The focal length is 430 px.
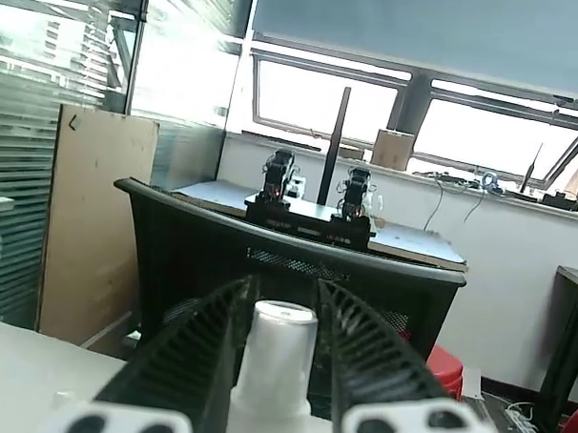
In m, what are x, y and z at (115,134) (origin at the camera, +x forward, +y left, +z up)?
(1.273, 0.505, 0.241)

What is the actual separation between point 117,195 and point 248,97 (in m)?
1.24

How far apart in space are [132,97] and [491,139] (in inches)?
69.95

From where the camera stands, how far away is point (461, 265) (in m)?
1.56

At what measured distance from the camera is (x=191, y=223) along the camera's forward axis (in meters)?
0.54

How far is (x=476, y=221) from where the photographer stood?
2.07m

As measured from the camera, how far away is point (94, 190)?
1.27 m

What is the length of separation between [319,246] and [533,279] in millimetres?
1965

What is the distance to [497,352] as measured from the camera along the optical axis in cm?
213.6

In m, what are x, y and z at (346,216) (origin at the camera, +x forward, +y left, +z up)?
(1.208, -0.163, 0.001)

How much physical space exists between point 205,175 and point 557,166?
1.80m

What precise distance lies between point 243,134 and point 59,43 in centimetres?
125.2

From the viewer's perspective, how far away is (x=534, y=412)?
6.588 feet

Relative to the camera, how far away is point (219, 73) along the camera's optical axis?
201.5cm

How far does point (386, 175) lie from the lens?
2119 millimetres

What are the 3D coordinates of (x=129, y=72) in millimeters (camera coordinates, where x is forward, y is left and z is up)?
(1339, 490, 440)

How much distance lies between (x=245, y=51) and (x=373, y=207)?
104.2cm

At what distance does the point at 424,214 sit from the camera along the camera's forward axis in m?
2.10
